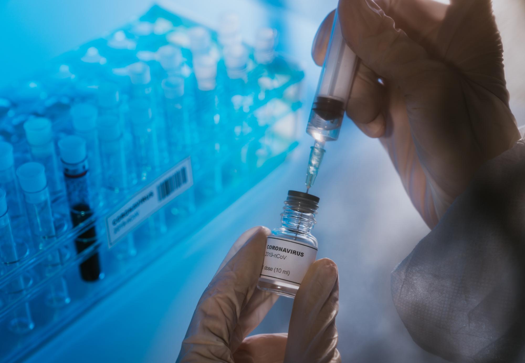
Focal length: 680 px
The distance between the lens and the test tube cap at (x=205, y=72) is 465 millimetres.
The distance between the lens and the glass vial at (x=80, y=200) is 407 millimetres.
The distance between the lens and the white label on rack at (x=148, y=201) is 432 millimetres.
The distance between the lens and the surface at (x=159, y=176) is 429 millimetres.
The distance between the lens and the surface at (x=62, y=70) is 480 millimetres.
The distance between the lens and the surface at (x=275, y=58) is 513 millimetres.
